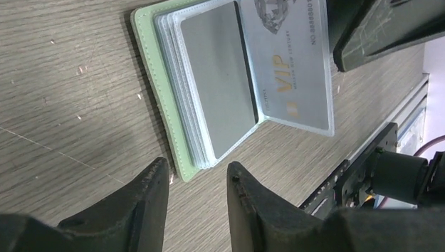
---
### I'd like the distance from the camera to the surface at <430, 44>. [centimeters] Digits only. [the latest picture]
60.1

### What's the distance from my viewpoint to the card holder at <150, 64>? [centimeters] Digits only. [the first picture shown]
16.0

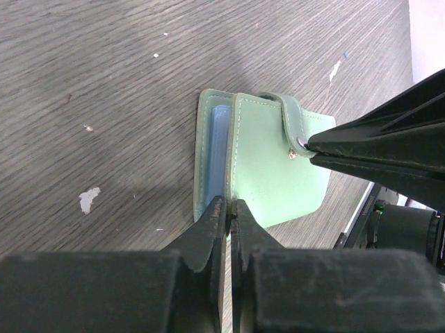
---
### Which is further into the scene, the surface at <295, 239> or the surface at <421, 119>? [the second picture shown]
surface at <295, 239>

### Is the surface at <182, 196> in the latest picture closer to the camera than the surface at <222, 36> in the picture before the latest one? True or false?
True.

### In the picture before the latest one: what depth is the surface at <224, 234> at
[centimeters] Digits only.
24.0

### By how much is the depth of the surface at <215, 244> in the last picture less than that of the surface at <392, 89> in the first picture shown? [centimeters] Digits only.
40.2

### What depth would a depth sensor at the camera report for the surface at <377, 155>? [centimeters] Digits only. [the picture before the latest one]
42.9

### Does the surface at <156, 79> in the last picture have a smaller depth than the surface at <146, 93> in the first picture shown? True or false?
True.

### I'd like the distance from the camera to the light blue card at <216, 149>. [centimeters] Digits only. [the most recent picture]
15.2

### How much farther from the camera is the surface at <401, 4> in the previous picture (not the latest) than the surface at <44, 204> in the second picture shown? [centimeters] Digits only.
4.6

